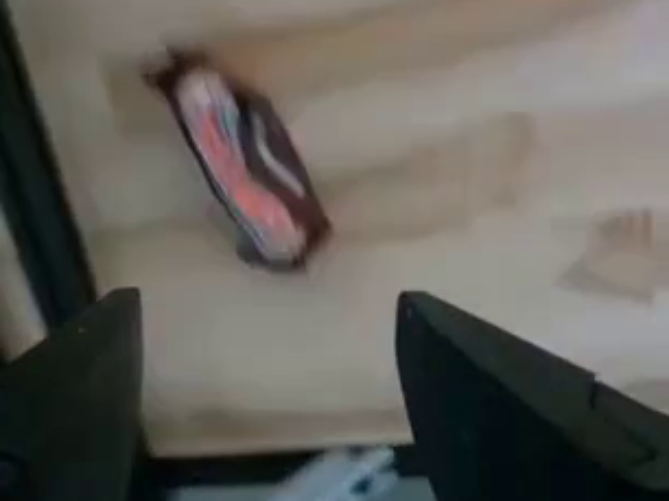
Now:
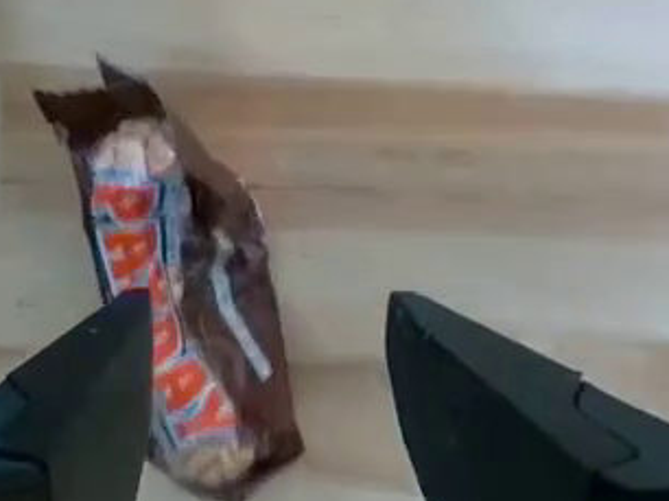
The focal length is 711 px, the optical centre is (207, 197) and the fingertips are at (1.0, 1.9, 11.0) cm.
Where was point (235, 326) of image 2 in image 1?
[278, 171]
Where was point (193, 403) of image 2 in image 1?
[267, 218]
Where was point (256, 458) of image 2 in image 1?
[306, 241]
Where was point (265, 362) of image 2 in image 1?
[300, 186]
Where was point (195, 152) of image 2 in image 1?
[233, 80]
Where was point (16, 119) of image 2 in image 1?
[119, 89]
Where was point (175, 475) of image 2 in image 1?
[268, 262]
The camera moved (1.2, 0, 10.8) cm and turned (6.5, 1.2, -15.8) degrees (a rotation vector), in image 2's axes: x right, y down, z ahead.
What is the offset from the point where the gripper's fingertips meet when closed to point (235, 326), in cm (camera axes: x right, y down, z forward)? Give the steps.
In image 1: (278, 171)
Lens distortion: small
With the camera's turn undone = (278, 171) rotated by (-6.5, -1.2, 15.8) degrees = (257, 269)
Shift in y = 269 - 326 = -57 px
Pixels from centre = 269 - 197 = 72 px
Depth = (focal length * move down - pixels from centre * move ahead) / shift = (711 * 0 - 72 * 10.8) / (-57) = (0 - 777.6) / (-57) = -777.6 / (-57) = 13.6 cm
Right of the camera = (x - centre x) * depth / focal length = (235 - 207) * 13.6 / 711 = 0.5 cm
Down from the camera = (y - centre y) * depth / focal length = (326 - 197) * 13.6 / 711 = 2.5 cm
From the fingertips = (right, down, depth) - fingertips = (0.5, 2.5, 13.6) - (1.0, 1.9, 11.0) = (-0.5, 0.6, 2.6) cm
Between the fingers? no
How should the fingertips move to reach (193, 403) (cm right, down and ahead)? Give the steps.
In image 1: (267, 218)
Lens distortion: small
With the camera's turn undone = (267, 218) rotated by (-6.5, -1.2, 15.8) degrees = (234, 312)
Shift in y = 312 - 403 = -91 px
Pixels from centre = 312 - 197 = 115 px
Depth = (focal length * move down - pixels from centre * move ahead) / shift = (711 * 0 - 115 * 10.8) / (-91) = (0 - 1242) / (-91) = -1242 / (-91) = 13.6 cm
Right of the camera = (x - centre x) * depth / focal length = (193 - 207) * 13.6 / 711 = -0.3 cm
Down from the camera = (y - centre y) * depth / focal length = (403 - 197) * 13.6 / 711 = 3.9 cm
From the fingertips = (right, down, depth) - fingertips = (-0.3, 3.9, 13.6) - (1.0, 1.9, 11.0) = (-1.3, 2.0, 2.6) cm
Between the fingers? no
